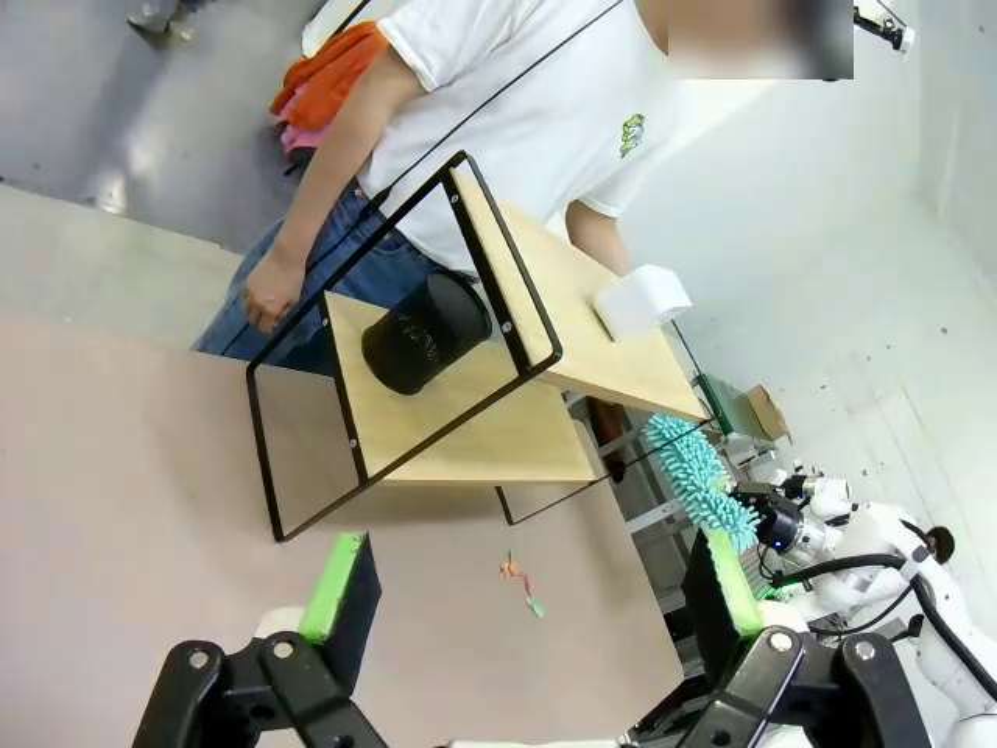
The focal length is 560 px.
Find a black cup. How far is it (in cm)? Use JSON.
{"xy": [441, 320], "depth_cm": 48.7}
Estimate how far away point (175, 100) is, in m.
2.030
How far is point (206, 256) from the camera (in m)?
1.804
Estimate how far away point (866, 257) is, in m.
2.978
